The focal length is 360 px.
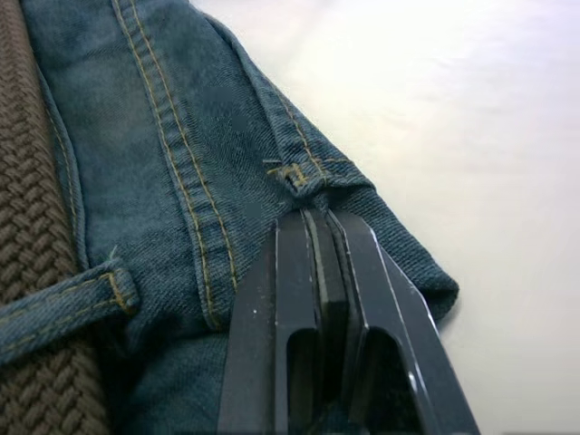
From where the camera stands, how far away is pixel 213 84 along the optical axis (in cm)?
12.3

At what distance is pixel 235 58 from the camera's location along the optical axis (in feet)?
0.410

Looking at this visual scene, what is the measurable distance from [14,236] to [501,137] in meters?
0.142

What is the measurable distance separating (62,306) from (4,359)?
0.013 metres

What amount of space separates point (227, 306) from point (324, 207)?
1.38 inches

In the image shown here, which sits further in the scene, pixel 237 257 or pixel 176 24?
pixel 176 24

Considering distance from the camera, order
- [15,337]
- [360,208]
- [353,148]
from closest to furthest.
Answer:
[15,337], [360,208], [353,148]

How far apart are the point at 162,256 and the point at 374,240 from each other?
0.054 metres

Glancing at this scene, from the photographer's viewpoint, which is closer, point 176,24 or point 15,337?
point 15,337

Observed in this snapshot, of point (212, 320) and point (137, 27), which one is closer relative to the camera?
point (212, 320)

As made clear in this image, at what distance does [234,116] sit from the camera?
0.374 ft

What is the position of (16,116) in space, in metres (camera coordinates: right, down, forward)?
(-0.090, -0.033, 0.116)

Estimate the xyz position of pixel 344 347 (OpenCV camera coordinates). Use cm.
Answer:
(0.9, 2.3, 6.1)

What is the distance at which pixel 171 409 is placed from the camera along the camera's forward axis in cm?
7.9

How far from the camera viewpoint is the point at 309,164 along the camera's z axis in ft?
0.320

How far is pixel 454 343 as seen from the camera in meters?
0.087

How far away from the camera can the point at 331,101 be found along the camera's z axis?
0.134 meters

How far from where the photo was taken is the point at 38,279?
0.269ft

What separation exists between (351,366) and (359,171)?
0.173ft

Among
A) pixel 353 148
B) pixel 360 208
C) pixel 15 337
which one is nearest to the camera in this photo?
pixel 15 337

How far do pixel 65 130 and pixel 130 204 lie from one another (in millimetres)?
53

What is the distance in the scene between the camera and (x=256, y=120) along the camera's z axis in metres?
0.110

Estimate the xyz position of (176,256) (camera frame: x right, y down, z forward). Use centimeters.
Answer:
(-3.0, 1.1, 9.2)
